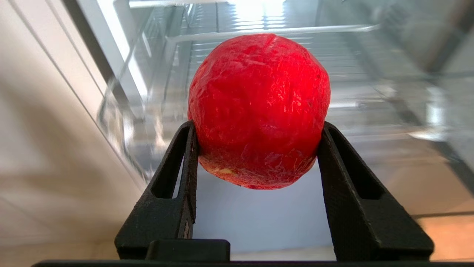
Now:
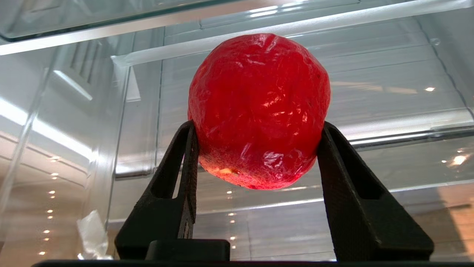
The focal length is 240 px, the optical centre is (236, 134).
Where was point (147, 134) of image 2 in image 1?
[183, 82]
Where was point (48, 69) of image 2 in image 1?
[137, 29]
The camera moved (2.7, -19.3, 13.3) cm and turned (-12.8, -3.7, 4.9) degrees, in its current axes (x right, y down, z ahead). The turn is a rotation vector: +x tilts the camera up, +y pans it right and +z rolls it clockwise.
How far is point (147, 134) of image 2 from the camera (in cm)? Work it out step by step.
Match in image 1: (183, 82)
Lens distortion: small
Without the rotation = (183, 82) rotated by (12.8, 3.7, -4.9) degrees = (189, 28)
Disparity in y = 28 - 134 = -106 px
Pixels from centre = 28 - 134 = -106 px
Depth = (focal length · move down - pixels from centre · move ahead) / disparity = (240 · (-19.3) - (-106) · 13.3) / (-106) = (-4632 - (-1409.8)) / (-106) = -3222.2 / (-106) = 30.4 cm
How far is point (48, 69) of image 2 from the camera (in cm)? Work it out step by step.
Match in image 1: (137, 29)
Lens distortion: small
Without the rotation = (137, 29) rotated by (12.8, 3.7, -4.9) degrees = (131, -29)
Disparity in y = -29 - 69 = -98 px
Pixels from centre = -29 - 134 = -163 px
Depth = (focal length · move down - pixels from centre · move ahead) / disparity = (240 · (-19.3) - (-163) · 13.3) / (-98) = (-4632 - (-2167.9)) / (-98) = -2464.1 / (-98) = 25.1 cm
